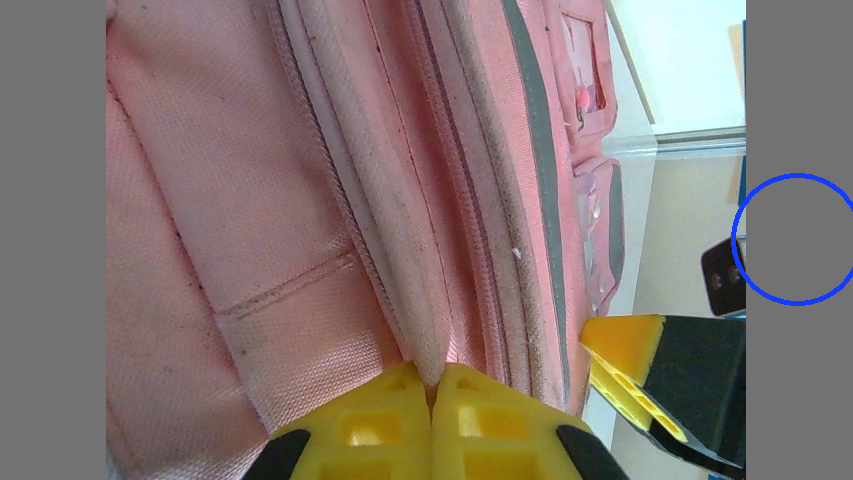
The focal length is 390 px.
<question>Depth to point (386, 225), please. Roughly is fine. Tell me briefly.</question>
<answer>Roughly 8 cm from the viewpoint.</answer>
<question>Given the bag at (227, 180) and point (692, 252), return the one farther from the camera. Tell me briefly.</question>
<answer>Point (692, 252) lies farther out.</answer>
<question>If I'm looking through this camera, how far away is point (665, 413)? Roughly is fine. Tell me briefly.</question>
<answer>About 17 cm from the camera.</answer>
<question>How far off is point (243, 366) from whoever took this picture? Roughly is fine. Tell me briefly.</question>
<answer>8 cm, roughly.</answer>
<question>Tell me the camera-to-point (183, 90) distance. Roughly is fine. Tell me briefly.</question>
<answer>About 7 cm.</answer>
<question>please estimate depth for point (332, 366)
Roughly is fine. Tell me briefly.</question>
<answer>Looks like 9 cm.</answer>
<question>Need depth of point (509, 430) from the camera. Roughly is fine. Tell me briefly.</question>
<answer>The depth is 7 cm.</answer>
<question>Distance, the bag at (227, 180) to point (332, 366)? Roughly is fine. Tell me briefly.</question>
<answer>They're about 5 cm apart.</answer>
